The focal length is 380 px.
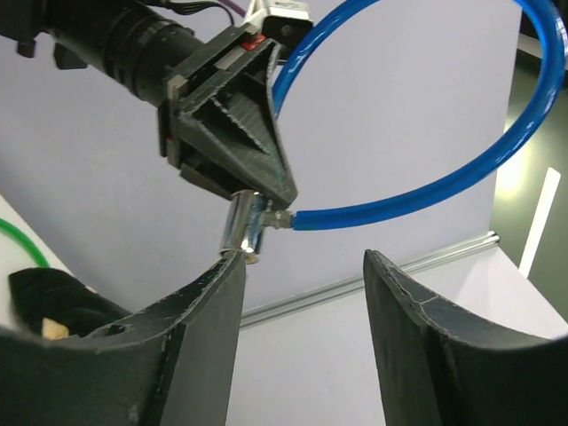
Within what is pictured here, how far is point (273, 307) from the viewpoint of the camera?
962 millimetres

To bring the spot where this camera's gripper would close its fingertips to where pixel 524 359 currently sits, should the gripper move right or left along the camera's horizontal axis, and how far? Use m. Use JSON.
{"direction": "right", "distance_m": 0.020}

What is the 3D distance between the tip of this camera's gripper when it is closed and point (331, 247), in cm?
75.2

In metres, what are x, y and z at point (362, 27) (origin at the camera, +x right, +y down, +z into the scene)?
(0.126, -0.296, 0.603)

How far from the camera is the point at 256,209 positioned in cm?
23.1

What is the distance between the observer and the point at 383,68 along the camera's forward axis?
652 millimetres

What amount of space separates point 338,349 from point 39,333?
0.575m

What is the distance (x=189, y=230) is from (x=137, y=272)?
155 mm

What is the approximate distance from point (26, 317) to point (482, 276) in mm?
923

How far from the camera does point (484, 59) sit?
67.5cm

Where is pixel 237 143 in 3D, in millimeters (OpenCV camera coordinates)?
(-28, -43, 240)

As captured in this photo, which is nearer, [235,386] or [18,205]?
[18,205]

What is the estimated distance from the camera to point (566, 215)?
1.881 metres

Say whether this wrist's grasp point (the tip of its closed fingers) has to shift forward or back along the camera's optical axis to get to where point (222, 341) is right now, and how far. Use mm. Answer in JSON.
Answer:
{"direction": "back", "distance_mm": 40}

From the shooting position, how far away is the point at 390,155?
2.500 feet

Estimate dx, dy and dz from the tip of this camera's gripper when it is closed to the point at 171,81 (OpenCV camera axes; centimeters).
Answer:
(-7.0, -9.1, 6.8)

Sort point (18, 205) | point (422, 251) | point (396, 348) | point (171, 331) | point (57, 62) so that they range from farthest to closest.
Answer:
point (422, 251), point (18, 205), point (57, 62), point (396, 348), point (171, 331)

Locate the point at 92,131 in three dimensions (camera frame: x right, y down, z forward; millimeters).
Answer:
(-308, -131, 638)

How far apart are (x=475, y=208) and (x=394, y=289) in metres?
0.914

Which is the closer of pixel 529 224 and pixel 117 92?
pixel 117 92

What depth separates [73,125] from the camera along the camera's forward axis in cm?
62.8

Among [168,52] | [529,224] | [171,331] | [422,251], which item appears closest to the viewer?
[171,331]

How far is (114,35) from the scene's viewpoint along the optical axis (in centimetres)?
25.1

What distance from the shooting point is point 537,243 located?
204.2 centimetres

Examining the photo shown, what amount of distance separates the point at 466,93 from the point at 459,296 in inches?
18.43

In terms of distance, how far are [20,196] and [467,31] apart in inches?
31.97
